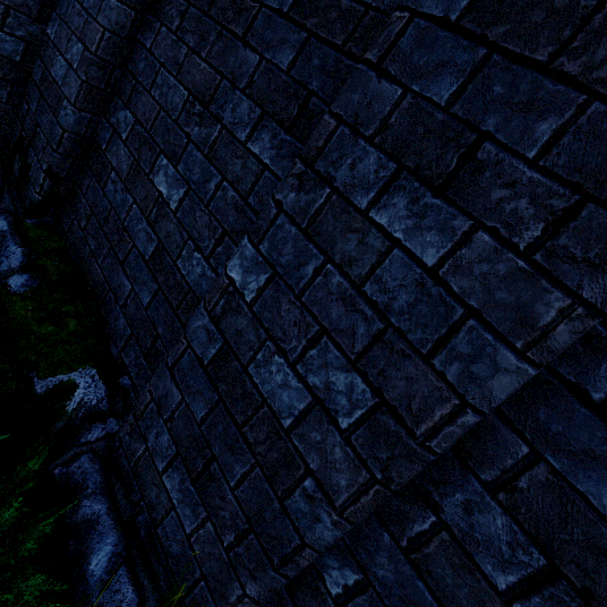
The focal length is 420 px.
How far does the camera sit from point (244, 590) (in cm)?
163

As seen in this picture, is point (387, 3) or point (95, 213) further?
point (95, 213)

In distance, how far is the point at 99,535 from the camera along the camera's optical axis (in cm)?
193

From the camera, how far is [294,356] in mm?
1511

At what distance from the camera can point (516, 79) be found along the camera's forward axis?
3.62 feet

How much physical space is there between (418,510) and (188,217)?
168 cm

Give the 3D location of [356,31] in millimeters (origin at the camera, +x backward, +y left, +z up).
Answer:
(-1613, -208, 1085)

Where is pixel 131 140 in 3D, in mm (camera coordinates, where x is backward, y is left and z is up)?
(-2565, 1122, 1060)

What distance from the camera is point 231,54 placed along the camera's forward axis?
203 cm

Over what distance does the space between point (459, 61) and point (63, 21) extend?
3.04 metres

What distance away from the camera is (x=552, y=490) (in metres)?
1.26

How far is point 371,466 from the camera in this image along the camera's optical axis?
1340 millimetres

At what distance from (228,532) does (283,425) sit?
20.4 inches

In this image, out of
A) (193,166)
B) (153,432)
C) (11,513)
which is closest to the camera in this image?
(11,513)

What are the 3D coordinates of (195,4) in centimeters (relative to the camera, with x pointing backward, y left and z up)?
(-221, 61, 170)

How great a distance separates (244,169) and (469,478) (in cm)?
152

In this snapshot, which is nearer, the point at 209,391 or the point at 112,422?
the point at 209,391

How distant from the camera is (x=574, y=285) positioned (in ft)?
3.42

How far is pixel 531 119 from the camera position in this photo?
1085 mm

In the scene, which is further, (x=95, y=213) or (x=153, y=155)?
(x=95, y=213)

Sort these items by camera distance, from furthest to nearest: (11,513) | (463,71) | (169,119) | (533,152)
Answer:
(169,119)
(11,513)
(463,71)
(533,152)

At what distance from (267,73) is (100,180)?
5.10 feet

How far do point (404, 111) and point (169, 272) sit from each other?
1.52 m
